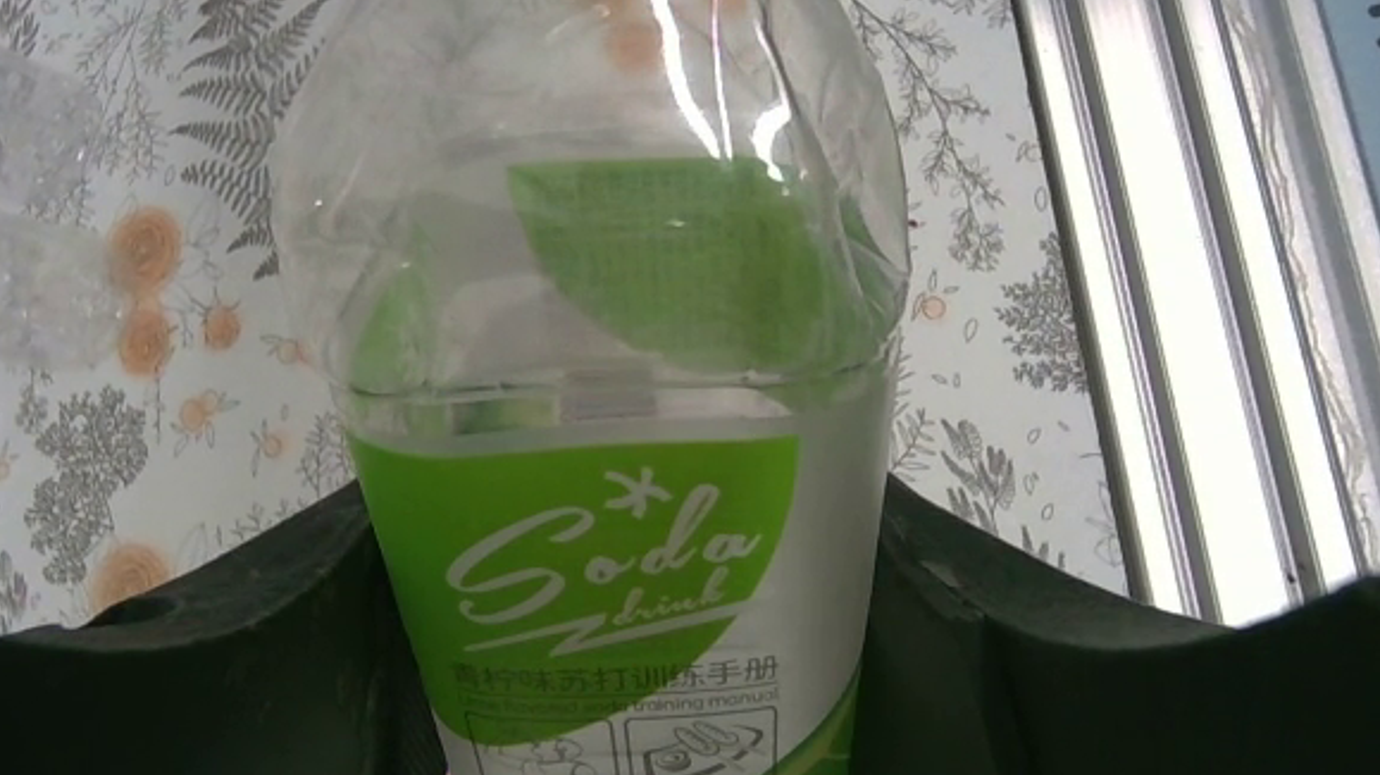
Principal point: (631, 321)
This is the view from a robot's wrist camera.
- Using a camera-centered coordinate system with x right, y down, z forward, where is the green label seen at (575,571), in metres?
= [-0.005, 0.022, 0.082]
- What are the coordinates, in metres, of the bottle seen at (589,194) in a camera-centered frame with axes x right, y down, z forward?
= [-0.003, -0.010, 0.075]
